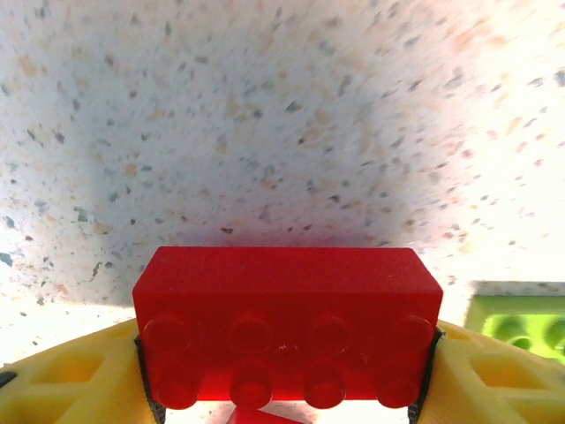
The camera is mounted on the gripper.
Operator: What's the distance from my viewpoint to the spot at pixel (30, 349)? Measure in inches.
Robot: 4.3
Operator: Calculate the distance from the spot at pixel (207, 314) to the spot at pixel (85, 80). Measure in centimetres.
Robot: 6.2
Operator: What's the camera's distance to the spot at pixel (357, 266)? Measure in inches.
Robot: 3.3
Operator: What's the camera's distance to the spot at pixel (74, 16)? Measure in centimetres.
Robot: 7.6
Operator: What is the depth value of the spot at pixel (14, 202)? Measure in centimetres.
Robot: 9.1
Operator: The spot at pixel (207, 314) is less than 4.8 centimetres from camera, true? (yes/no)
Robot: no
